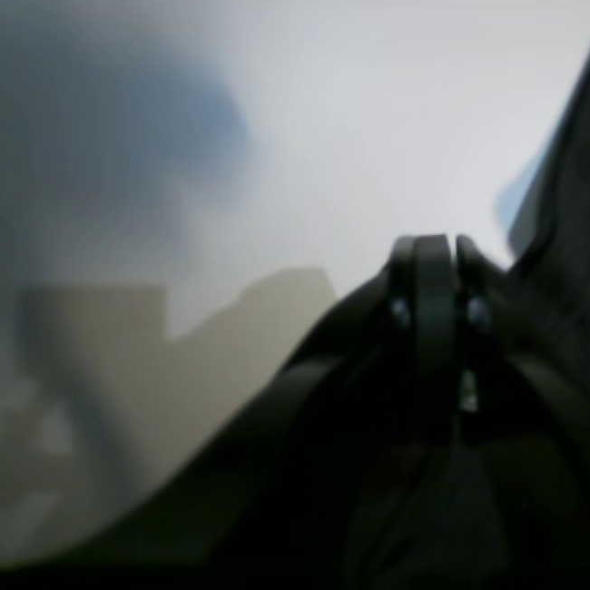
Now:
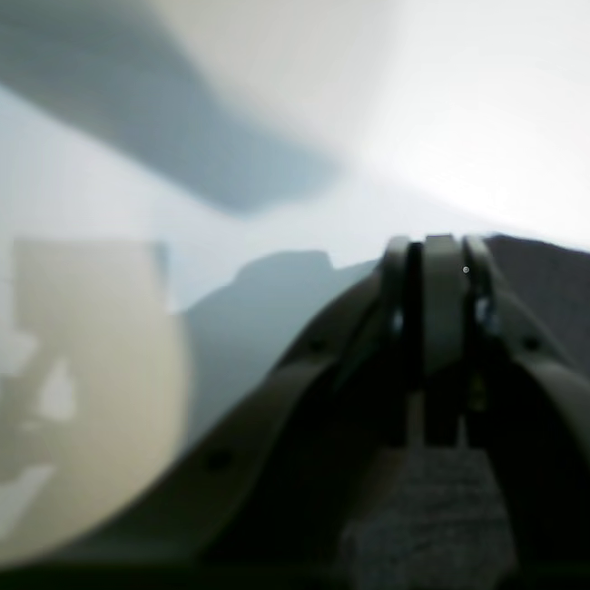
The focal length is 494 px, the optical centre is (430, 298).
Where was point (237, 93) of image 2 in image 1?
out of view
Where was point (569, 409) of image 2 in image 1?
on the gripper
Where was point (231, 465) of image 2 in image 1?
on the gripper
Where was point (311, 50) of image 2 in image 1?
out of view
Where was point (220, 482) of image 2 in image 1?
on the gripper
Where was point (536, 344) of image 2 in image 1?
on the gripper
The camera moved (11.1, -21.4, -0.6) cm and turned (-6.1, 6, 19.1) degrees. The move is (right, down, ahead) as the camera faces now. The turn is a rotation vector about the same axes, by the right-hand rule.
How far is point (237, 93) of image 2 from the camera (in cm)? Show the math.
Same point in image 1: out of view, so can't triangulate
Estimated depth ≈ 17.4 cm
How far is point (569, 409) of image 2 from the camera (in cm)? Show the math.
Same point in image 1: it moves with the camera, so can't triangulate
Estimated depth ≈ 7.1 cm
